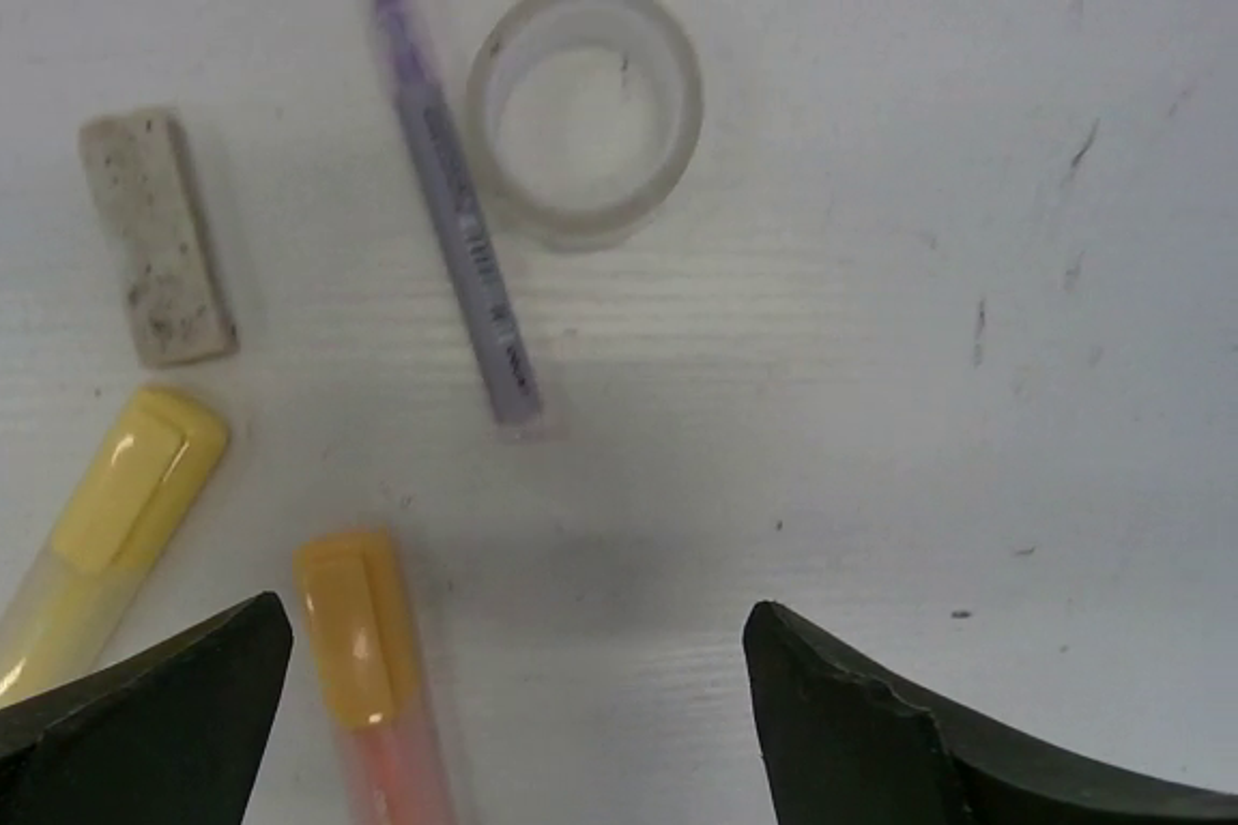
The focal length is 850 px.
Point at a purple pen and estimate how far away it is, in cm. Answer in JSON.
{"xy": [461, 215], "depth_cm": 18.6}
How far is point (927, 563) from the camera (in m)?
0.21
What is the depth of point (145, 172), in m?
0.18
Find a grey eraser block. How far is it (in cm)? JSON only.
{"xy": [155, 233], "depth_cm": 18.6}
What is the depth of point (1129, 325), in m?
0.20
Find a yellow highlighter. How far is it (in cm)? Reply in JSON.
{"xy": [95, 538], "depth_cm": 19.2}
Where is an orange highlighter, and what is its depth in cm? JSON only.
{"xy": [392, 742], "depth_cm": 20.3}
